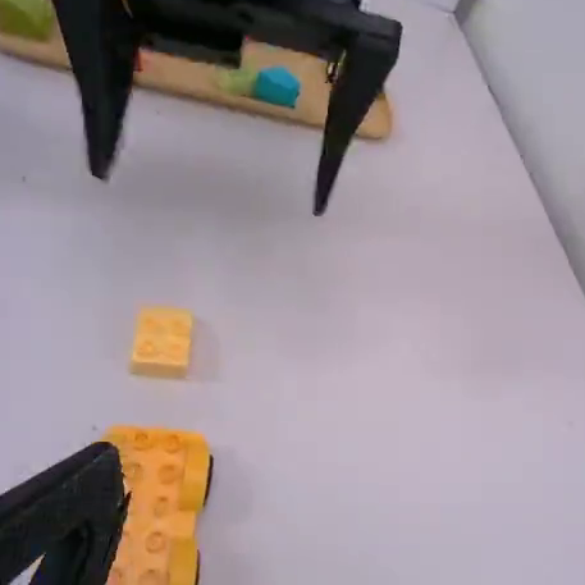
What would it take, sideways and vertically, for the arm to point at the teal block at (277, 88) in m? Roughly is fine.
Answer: 0.08 m to the left, 0.03 m up
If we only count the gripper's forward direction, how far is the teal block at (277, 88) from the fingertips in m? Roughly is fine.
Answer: 0.44 m
